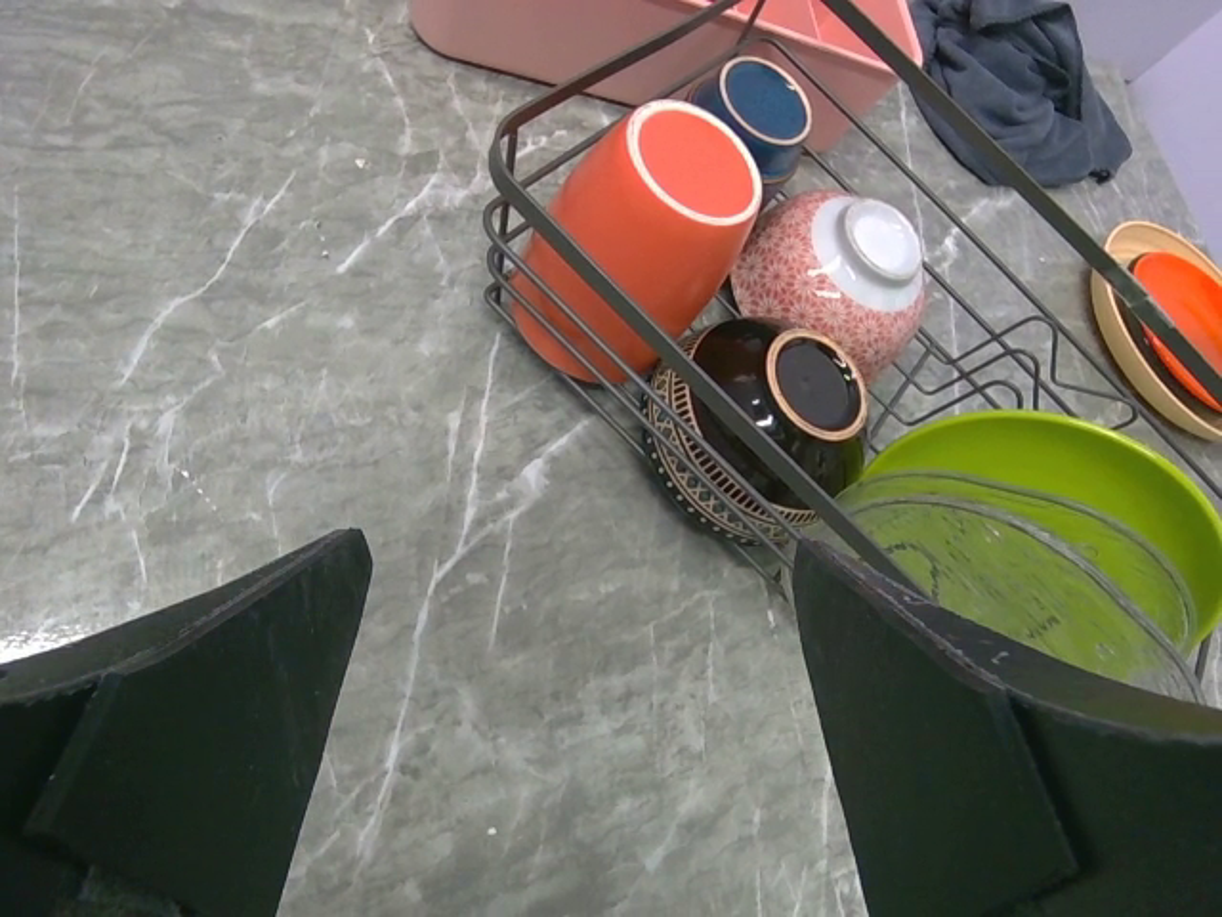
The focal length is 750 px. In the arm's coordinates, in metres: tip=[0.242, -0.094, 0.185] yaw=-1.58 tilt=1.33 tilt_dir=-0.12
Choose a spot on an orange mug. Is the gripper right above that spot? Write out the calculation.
Orange mug: at (659, 201)
Where the gripper would land: (420, 676)
Offset right in the image ≈ 0.043 m
Offset up in the image ≈ 0.147 m
Image right, in the arm's axes = (cos(yaw), sin(yaw)) = (cos(-1.58), sin(-1.58)) = (-0.009, -1.000)
Image up, in the arm's axes = (-sin(yaw), cos(yaw)) = (1.000, -0.009)
Move = offset right × image right + offset up × image up = 0.043 × (-0.009, -1.000) + 0.147 × (1.000, -0.009) = (0.147, -0.044) m
Target = tip + move = (0.242, -0.094) + (0.147, -0.044) = (0.389, -0.138) m
Length of the move = √(0.147² + (-0.044)²) = 0.153 m
Lined up (within 0.02 m)? 0.153 ≥ 0.02, so no
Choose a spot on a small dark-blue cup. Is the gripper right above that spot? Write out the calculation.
Small dark-blue cup: at (753, 94)
Where the gripper would land: (420, 676)
Offset right in the image ≈ 0.103 m
Offset up in the image ≈ 0.253 m
Image right, in the arm's axes = (cos(yaw), sin(yaw)) = (cos(-1.58), sin(-1.58)) = (-0.009, -1.000)
Image up, in the arm's axes = (-sin(yaw), cos(yaw)) = (1.000, -0.009)
Move = offset right × image right + offset up × image up = 0.103 × (-0.009, -1.000) + 0.253 × (1.000, -0.009) = (0.252, -0.105) m
Target = tip + move = (0.242, -0.094) + (0.252, -0.105) = (0.494, -0.199) m
Length of the move = √(0.252² + (-0.105)²) = 0.273 m
Lined up (within 0.02 m)? 0.273 ≥ 0.02, so no
